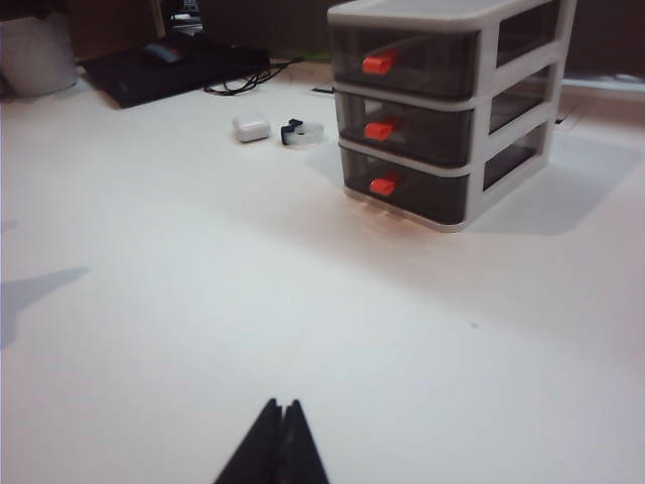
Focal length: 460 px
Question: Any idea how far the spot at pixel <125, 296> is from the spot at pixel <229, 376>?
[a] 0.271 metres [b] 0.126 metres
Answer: b

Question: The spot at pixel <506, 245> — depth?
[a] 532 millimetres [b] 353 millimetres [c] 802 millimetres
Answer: b

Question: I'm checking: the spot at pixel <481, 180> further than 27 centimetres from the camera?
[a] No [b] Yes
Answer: b

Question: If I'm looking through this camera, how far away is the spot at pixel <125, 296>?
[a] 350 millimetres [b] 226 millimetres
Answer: a

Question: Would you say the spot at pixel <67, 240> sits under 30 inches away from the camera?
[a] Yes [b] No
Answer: a

